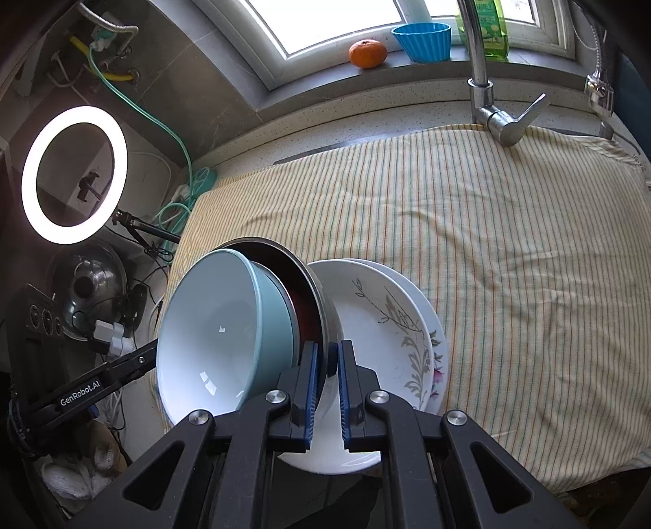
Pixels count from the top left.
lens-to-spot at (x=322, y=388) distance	11.4 cm.
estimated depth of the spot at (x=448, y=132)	27.8 cm.
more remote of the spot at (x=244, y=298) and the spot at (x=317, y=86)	The spot at (x=317, y=86).
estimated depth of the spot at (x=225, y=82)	37.3 cm.
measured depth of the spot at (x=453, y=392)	18.2 cm.
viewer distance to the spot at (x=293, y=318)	12.1 cm.
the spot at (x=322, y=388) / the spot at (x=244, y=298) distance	7.0 cm.
